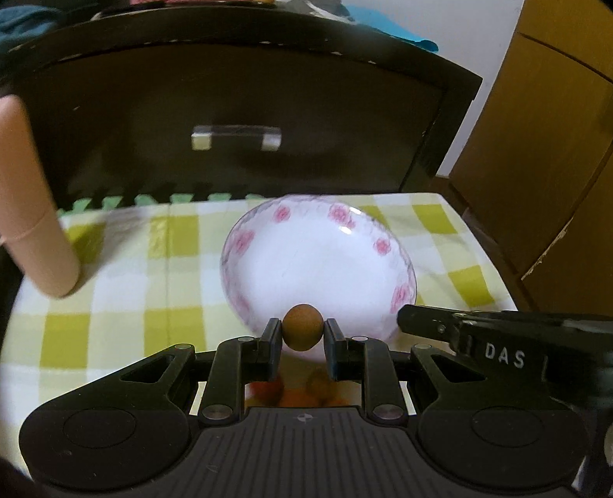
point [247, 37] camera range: 21.1 cm.
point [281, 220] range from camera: 31.0 cm.
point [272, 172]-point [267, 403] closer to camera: Point [267, 403].
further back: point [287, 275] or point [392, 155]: Point [392, 155].
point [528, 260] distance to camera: 61.7 cm.
